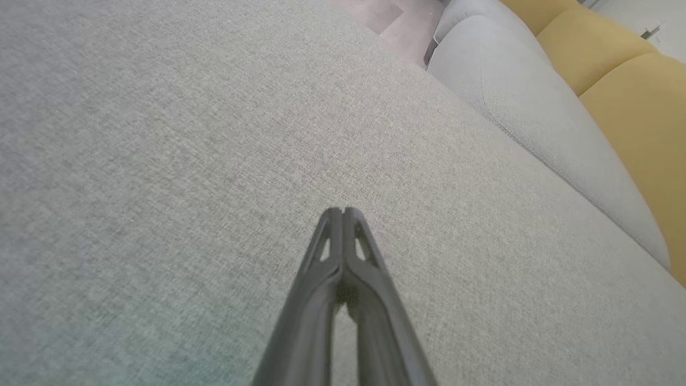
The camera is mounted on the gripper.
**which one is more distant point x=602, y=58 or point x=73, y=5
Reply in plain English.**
As for point x=602, y=58 and point x=73, y=5, the farther away is point x=602, y=58.

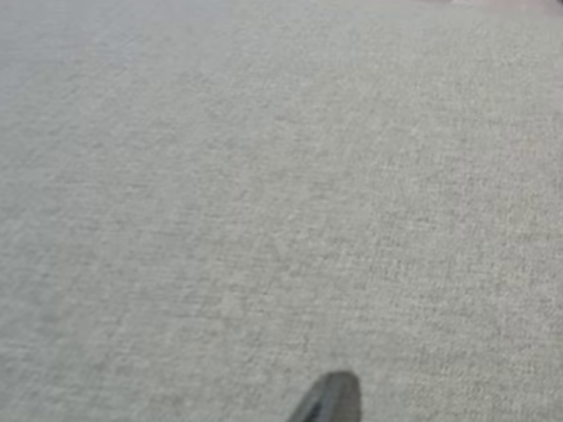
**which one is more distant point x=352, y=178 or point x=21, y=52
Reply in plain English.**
As for point x=352, y=178 and point x=21, y=52, the farther away is point x=21, y=52.

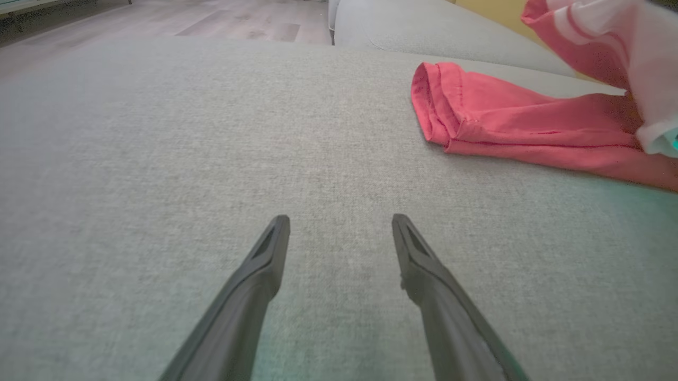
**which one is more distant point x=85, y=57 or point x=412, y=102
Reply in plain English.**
As for point x=85, y=57 and point x=412, y=102, the farther away is point x=85, y=57.

